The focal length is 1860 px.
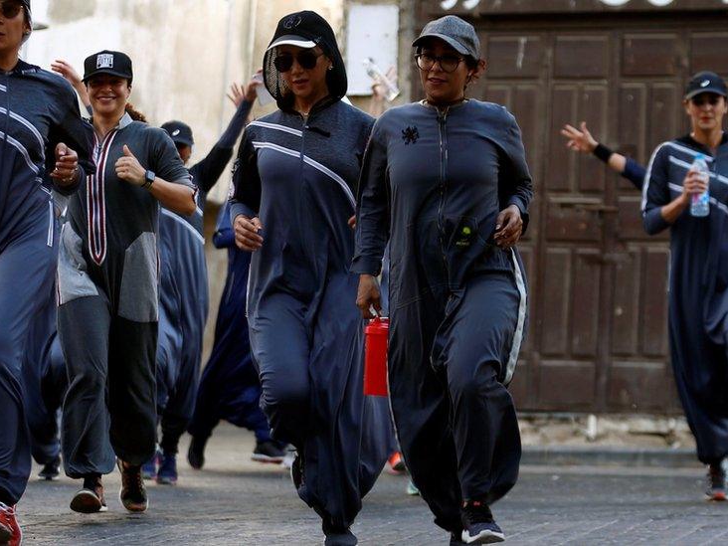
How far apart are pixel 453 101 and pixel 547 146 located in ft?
30.4

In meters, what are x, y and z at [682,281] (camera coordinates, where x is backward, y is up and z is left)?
(-10.44, -0.05, -1.79)

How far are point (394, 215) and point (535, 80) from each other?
373 inches

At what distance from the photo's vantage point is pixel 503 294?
6350 mm

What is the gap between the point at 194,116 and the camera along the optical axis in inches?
806

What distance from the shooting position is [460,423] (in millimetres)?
6218

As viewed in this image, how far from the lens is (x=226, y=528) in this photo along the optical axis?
305 inches

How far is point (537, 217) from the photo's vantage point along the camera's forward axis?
1564 centimetres

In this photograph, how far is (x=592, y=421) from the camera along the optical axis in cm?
1541

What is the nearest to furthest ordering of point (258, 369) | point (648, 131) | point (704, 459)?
1. point (258, 369)
2. point (704, 459)
3. point (648, 131)

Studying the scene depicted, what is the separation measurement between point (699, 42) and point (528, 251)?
223cm

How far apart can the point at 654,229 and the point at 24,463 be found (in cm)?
483

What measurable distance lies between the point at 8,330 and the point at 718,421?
16.3ft

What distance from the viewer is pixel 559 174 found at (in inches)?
616

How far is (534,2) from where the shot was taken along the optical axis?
51.6ft

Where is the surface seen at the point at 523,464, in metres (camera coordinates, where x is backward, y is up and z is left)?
(-14.40, -1.49, -1.23)

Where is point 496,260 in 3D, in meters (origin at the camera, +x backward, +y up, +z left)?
(-6.40, 0.04, -0.46)

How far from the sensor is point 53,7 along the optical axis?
65.0ft

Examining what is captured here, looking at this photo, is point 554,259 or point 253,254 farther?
point 554,259

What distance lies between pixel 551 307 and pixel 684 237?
204 inches

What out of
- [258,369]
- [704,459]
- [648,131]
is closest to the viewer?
[258,369]

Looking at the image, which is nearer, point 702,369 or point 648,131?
point 702,369

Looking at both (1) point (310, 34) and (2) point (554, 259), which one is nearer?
(1) point (310, 34)
